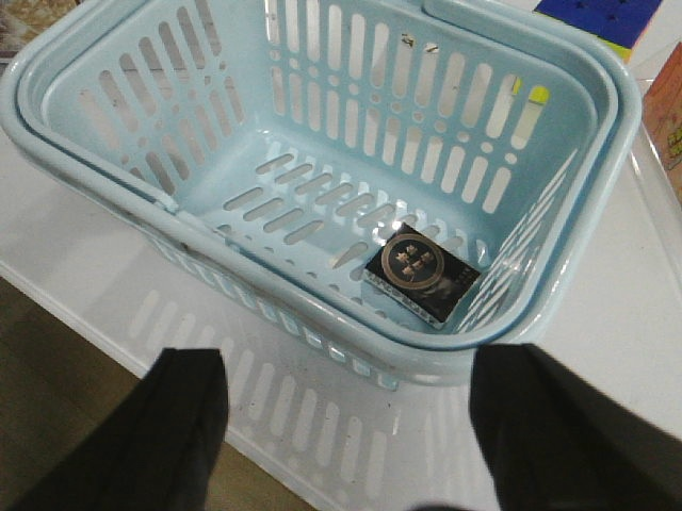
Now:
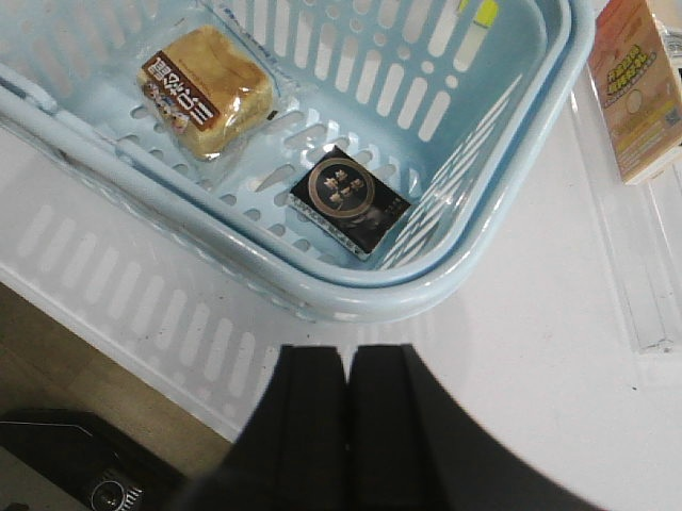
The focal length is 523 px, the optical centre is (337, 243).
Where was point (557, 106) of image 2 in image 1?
[612, 177]
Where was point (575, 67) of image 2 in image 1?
[626, 141]
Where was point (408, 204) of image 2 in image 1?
[478, 273]
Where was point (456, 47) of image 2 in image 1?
[512, 128]
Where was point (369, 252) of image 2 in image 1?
[443, 321]
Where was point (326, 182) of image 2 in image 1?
[398, 257]
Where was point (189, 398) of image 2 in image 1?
[280, 467]
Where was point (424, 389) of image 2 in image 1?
on the gripper
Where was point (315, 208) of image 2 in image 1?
[389, 281]
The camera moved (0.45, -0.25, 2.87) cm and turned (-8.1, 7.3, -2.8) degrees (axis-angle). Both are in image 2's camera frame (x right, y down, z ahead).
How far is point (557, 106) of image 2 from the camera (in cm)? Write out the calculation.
Match in image 1: (612, 177)
Lens distortion: small
Corrected for the turn = (612, 177) rotated by (8.1, -7.3, 2.8) degrees = (542, 118)
Disparity in x = 542 − 557 = -15 px
Pixels from centre = 542 − 337 = 205 px
Depth = (focal length × move right − pixels from centre × move ahead) ÷ disparity = (523 × 0.45 − 205 × 2.87) ÷ (-15) = (235.35 − 588.35) ÷ (-15) = -353 ÷ (-15) = 23.5 cm
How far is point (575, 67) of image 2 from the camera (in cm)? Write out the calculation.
Match in image 1: (626, 141)
Lens distortion: small
Corrected for the turn = (626, 141) rotated by (8.1, -7.3, 2.8) degrees = (559, 83)
Disparity in x = 559 − 575 = -16 px
Pixels from centre = 559 − 337 = 222 px
Depth = (focal length × move right − pixels from centre × move ahead) ÷ disparity = (523 × 0.45 − 222 × 2.87) ÷ (-16) = (235.35 − 637.14) ÷ (-16) = -401.79 ÷ (-16) = 25.1 cm
